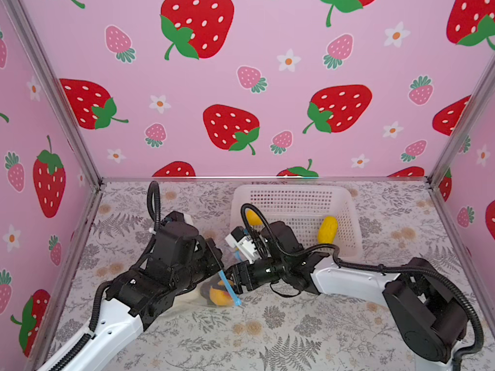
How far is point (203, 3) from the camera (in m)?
0.854
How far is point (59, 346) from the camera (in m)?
0.876
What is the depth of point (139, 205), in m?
1.172
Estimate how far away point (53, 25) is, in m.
0.877
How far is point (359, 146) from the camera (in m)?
1.179
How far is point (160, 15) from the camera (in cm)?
86.8
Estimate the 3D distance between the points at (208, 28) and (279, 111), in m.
0.313
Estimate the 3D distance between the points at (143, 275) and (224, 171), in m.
0.752
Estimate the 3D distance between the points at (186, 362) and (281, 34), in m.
0.848
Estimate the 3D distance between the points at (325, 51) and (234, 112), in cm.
31.0
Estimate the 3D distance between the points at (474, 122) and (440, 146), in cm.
13.1
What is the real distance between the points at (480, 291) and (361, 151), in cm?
54.6
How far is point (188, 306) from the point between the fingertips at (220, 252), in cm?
23.7
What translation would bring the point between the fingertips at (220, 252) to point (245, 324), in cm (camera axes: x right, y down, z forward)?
5.4, 19.9, 13.5
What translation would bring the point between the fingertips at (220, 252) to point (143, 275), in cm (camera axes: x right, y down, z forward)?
-10.4, 1.0, -22.5
